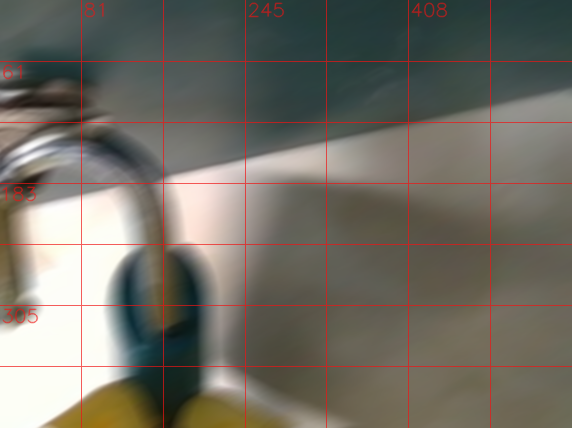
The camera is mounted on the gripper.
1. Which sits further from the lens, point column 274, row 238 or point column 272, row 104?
point column 274, row 238
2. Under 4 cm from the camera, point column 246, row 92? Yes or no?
no
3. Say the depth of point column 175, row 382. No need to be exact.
9 cm
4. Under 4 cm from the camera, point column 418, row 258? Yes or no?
no
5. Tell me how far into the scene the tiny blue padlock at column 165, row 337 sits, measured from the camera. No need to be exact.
9 cm
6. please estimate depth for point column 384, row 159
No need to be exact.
10 cm
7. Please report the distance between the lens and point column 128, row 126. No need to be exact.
9 cm
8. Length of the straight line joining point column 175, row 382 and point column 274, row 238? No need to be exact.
3 cm
